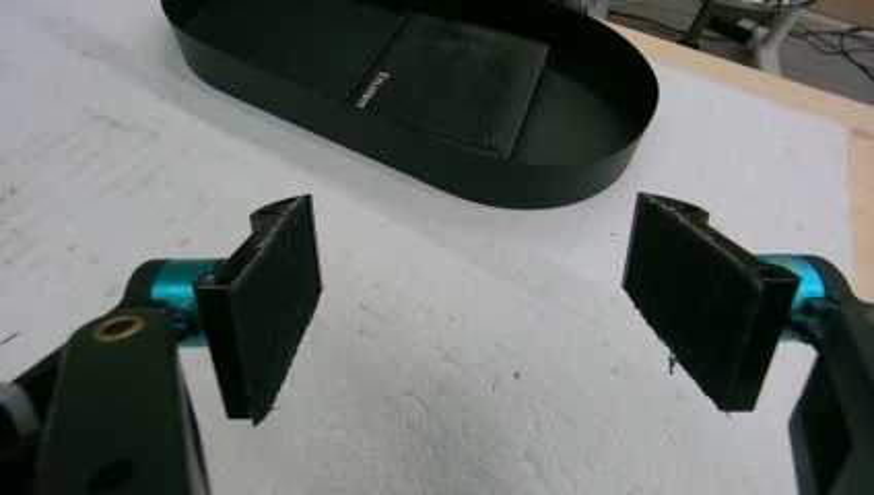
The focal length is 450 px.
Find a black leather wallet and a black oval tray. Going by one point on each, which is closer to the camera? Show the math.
Black leather wallet: at (448, 81), depth ≈ 25.0 cm
Black oval tray: at (283, 52), depth ≈ 27.7 cm
Compare the depths: 25.0 < 27.7
Closer to the camera: black leather wallet
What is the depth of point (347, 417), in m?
0.153
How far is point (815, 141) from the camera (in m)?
0.272
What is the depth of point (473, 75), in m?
0.254
